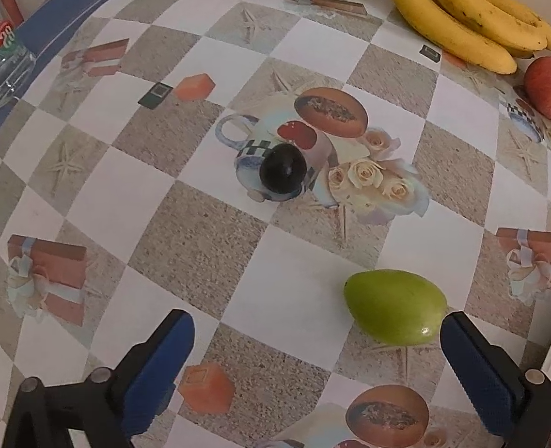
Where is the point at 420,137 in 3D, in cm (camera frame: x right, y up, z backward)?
(10.2, 6.3, -18.8)

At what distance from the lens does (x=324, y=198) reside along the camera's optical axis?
17.6cm

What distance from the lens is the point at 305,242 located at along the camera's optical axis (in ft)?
0.552

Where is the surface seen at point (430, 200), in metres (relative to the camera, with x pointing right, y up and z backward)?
(0.100, 0.015, -0.174)

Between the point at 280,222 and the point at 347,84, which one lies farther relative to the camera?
the point at 347,84

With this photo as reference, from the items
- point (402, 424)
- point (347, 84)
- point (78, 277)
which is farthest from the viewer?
point (347, 84)

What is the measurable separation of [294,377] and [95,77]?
0.285 meters

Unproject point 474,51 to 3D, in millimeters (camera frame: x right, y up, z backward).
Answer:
(181, 166, -200)

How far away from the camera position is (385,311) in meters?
0.125

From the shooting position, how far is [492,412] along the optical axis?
5.5 centimetres

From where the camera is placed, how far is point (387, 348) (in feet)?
0.487

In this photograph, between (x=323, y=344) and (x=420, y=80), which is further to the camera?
(x=420, y=80)

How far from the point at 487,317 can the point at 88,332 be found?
25.3 centimetres

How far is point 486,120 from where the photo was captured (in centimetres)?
19.4

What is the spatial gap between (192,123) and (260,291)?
4.78 inches

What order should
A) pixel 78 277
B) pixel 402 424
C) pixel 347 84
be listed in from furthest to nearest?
pixel 347 84
pixel 78 277
pixel 402 424

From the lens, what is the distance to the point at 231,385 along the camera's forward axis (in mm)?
143

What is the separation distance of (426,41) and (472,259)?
0.707ft

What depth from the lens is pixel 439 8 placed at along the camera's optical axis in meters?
0.200

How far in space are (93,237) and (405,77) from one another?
25.9 cm

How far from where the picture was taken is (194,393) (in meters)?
0.140

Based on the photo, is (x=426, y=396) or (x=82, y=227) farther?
(x=82, y=227)

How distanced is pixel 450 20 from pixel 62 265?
37.9 cm
